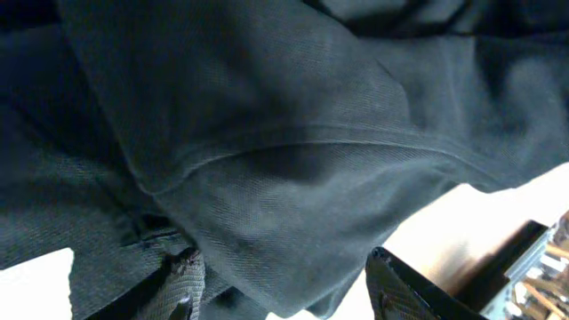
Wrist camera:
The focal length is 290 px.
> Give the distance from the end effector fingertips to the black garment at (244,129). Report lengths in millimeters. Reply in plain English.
From the end effector fingertips to the black garment at (244,129) it is 46 millimeters.
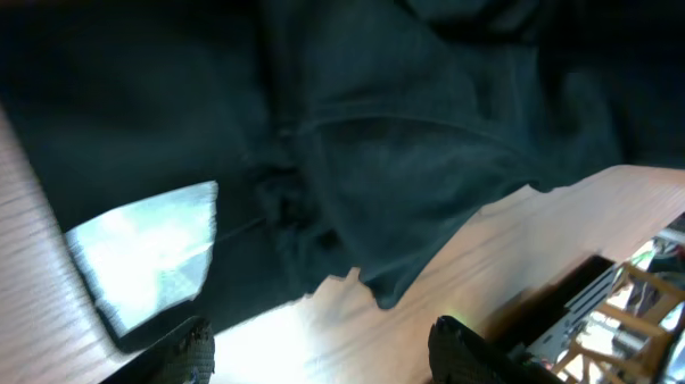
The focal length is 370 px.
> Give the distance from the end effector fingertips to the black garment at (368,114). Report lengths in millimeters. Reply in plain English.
From the end effector fingertips to the black garment at (368,114) it is 103 millimeters.
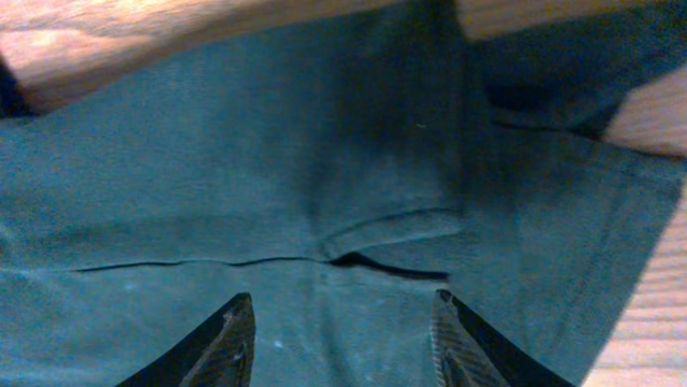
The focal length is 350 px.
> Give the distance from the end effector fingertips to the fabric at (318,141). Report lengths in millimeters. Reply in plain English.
From the end effector fingertips to the fabric at (318,141) it is 72 millimeters.
